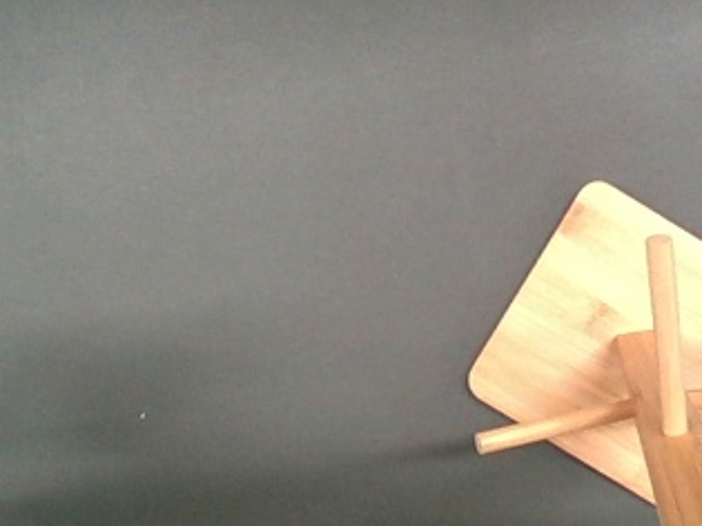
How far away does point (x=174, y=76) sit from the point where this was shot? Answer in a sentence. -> Looking through the camera, point (x=174, y=76) is about 0.599 metres away.
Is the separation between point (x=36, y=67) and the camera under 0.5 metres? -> Nope.
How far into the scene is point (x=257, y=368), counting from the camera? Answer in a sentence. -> The estimated depth of point (x=257, y=368) from the camera is 0.604 metres.
